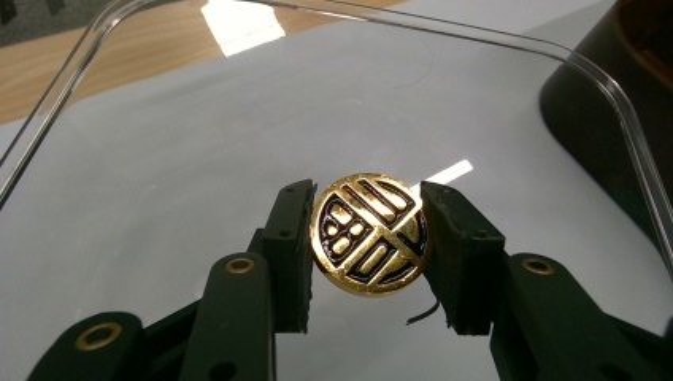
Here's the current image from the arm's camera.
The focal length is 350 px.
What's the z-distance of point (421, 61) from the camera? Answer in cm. Approx. 23.8cm
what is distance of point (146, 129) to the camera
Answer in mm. Approx. 195mm
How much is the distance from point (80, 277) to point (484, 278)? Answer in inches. Approx. 6.9in
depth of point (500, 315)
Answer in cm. Approx. 7.3cm
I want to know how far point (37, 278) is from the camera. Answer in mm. Approx. 157mm
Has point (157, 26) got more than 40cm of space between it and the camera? Nope
